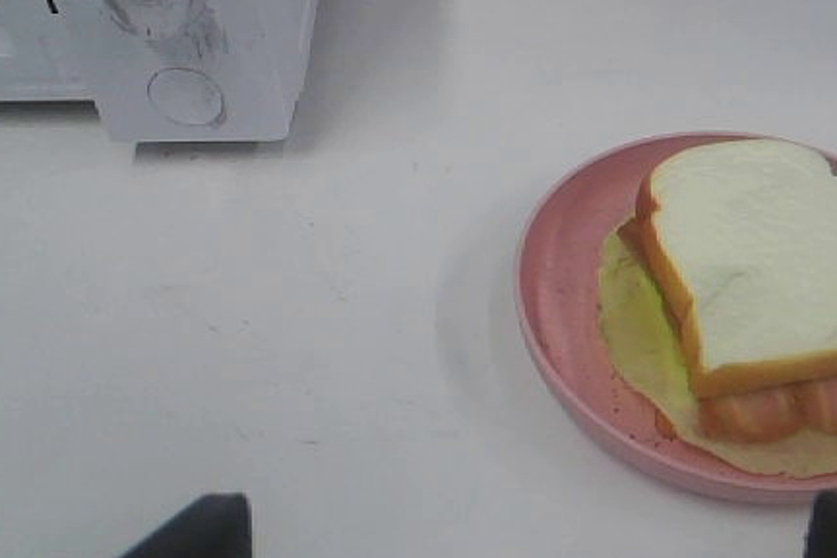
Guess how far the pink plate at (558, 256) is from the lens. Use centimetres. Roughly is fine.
Around 47 centimetres.

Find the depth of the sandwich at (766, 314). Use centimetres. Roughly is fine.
Around 40 centimetres.

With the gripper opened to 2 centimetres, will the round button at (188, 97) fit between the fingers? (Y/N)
N.

